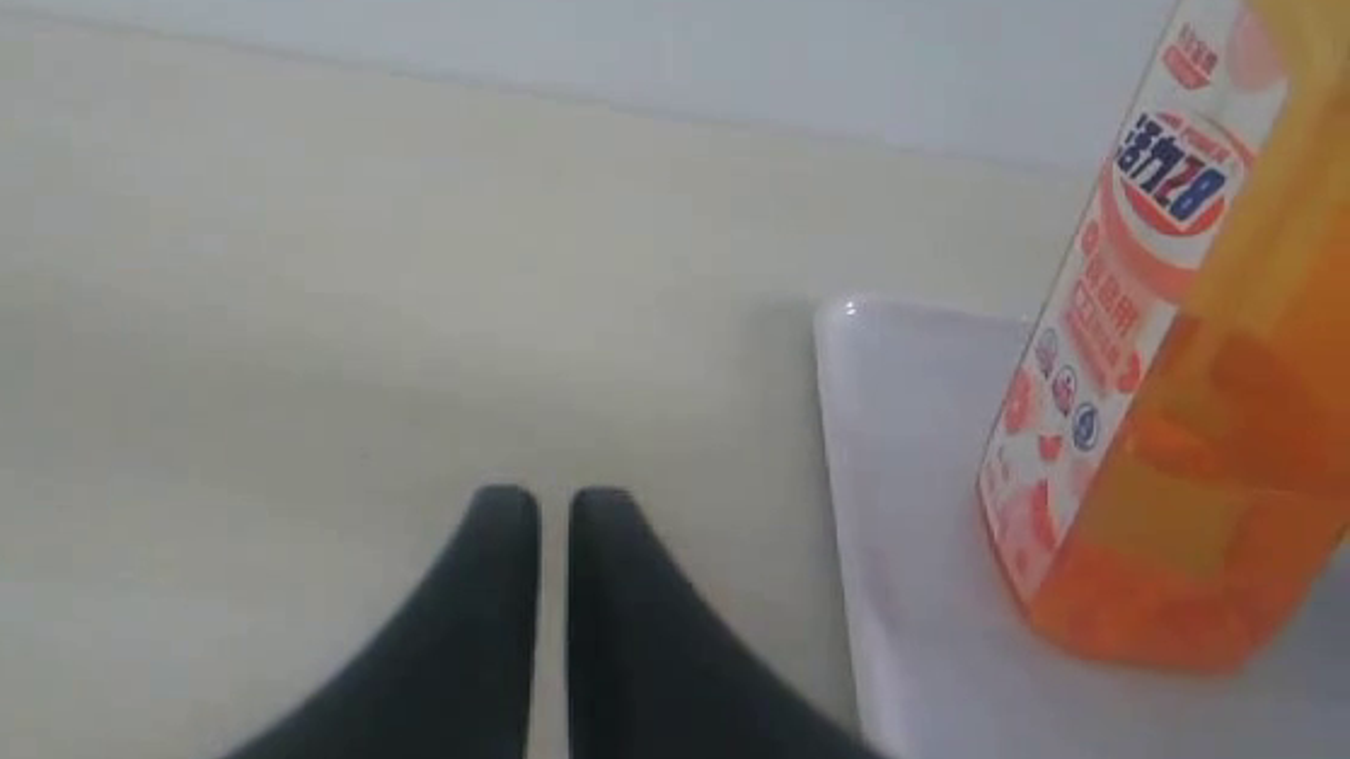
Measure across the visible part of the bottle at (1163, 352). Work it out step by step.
Physical size ≈ 18.7 cm
Edges: (1163, 35), (1163, 665)
Size in the image = 665 - 35 = 630 px
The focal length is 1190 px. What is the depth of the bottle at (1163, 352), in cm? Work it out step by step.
Distance = focal length · physical size / size in the image = 1190 · 18.7 / 630 = 35.3 cm
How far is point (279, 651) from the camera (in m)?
0.332
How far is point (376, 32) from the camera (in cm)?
65.1
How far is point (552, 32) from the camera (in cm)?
64.5
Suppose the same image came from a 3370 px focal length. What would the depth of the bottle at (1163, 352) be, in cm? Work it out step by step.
Distance = focal length · physical size / size in the image = 3370 · 18.7 / 630 = 100.0 cm
